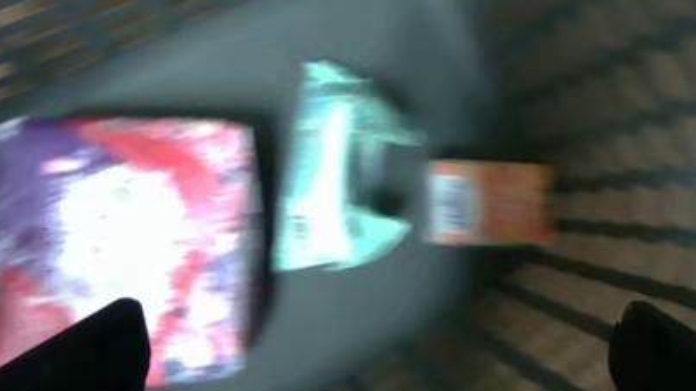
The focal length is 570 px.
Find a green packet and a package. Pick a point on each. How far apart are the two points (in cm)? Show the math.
Green packet: pixel (335, 233), depth ≈ 31.7 cm
Package: pixel (124, 193), depth ≈ 27.7 cm
Offset in the image plane ≈ 10.5 cm
Depth offset = 31.7 - 27.7 = 4.0 cm
Distance = √(offset in the image plane² + depth offset²) = √(10.5² + 4.0²) = 11.2 cm
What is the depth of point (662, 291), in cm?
27.5
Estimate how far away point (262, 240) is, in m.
0.343
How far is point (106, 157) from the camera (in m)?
0.281
